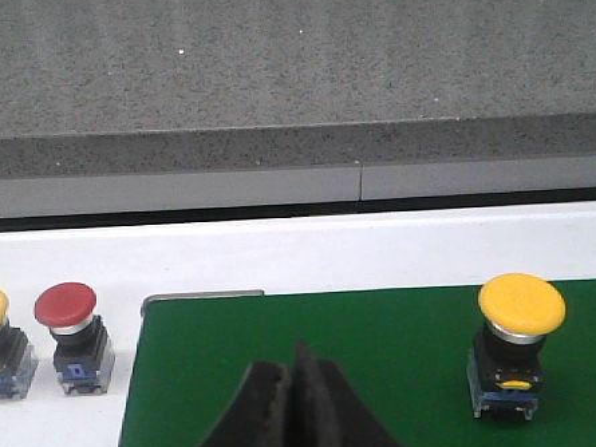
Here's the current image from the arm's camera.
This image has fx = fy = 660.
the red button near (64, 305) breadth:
0.037 meters.
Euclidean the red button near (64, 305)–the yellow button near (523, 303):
0.273 meters.
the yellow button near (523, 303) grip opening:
0.040 meters.
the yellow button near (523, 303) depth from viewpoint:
0.325 meters.
